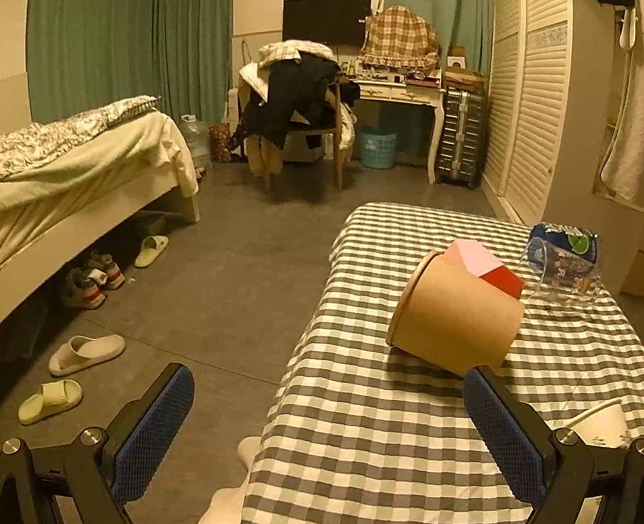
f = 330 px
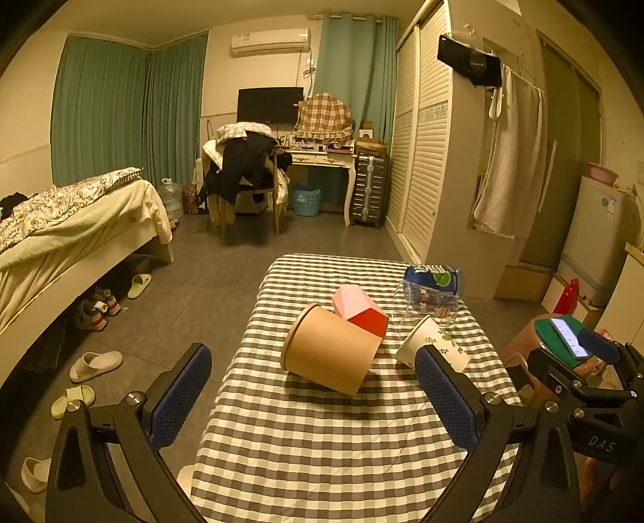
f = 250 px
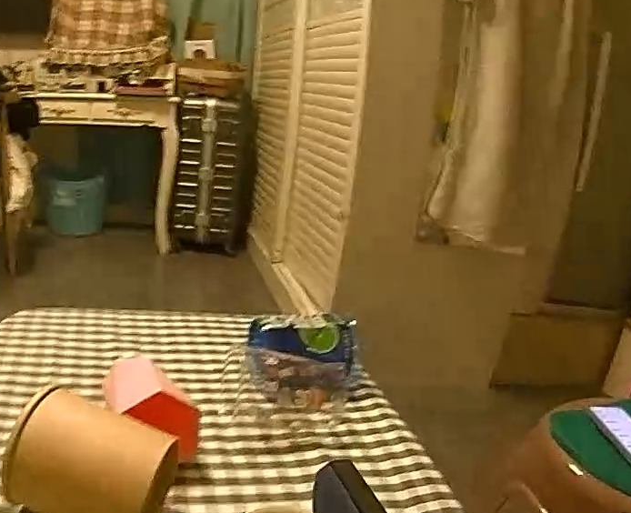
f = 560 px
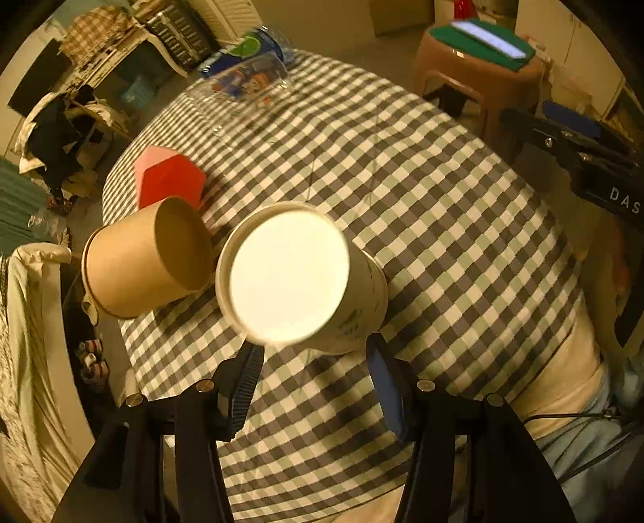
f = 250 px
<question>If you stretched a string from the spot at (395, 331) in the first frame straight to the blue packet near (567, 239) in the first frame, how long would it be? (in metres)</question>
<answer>0.3 m</answer>
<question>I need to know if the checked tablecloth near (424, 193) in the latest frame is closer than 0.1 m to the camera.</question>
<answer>No</answer>
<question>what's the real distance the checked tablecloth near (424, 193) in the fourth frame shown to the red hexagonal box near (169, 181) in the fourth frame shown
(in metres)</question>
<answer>0.2 m</answer>
